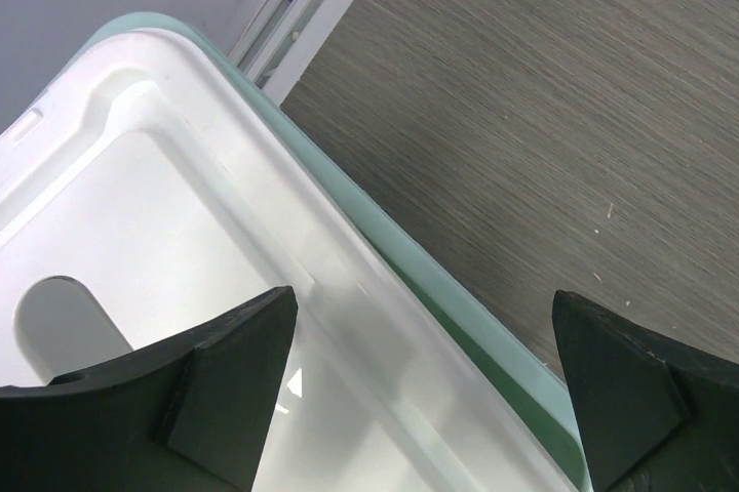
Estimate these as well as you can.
Operator: What is the current distance between the fingertips and the white lid? (Unit: inches) Round it. Just the number.
Robot: 4
